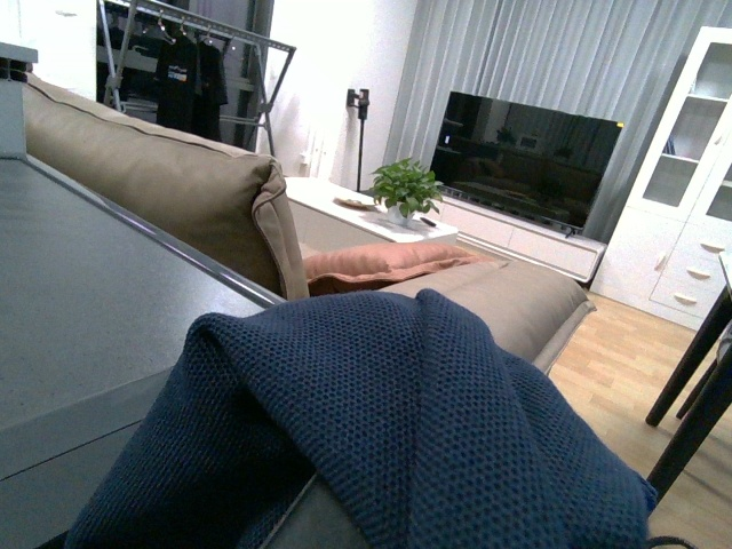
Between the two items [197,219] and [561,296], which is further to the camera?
[561,296]

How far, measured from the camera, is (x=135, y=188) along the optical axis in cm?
68.7

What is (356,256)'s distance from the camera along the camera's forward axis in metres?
1.157

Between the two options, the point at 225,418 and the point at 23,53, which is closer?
the point at 225,418

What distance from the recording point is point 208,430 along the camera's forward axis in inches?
2.97

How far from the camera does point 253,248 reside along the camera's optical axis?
2.141 ft

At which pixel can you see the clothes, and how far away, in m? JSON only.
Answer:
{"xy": [402, 423], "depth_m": 0.064}

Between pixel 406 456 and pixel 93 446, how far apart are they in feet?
0.524

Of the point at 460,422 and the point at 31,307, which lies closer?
the point at 460,422

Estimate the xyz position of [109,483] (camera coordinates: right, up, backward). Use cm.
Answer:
(-4.6, -3.6, -8.1)

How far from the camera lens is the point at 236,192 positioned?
2.024 feet

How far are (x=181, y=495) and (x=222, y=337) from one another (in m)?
0.029

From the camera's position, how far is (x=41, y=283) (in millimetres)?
274

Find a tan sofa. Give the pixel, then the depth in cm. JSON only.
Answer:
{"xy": [160, 183], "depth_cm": 66.8}

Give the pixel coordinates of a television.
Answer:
(525,154)

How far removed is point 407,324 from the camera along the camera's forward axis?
0.077m

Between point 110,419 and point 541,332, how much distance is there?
0.825 meters

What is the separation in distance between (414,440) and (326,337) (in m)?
0.022

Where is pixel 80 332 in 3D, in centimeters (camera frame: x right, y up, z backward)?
(-14.7, -2.6, -23.3)

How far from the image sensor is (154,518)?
7.9 cm
